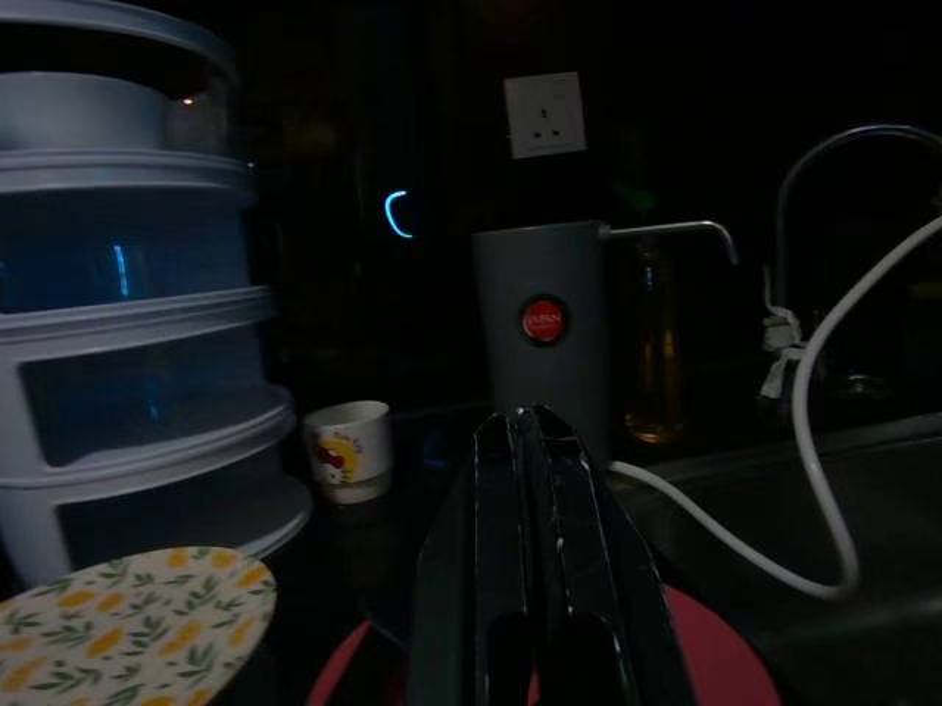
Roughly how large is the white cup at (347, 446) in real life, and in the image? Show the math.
Physical size ≈ 10.4 cm
Opposite edges: (345, 404), (352, 504)
Apparent size = √((352 − 345)² + (504 − 404)²) = 100 px
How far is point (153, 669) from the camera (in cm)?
27.2
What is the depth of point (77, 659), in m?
0.291
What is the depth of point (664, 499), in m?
0.584
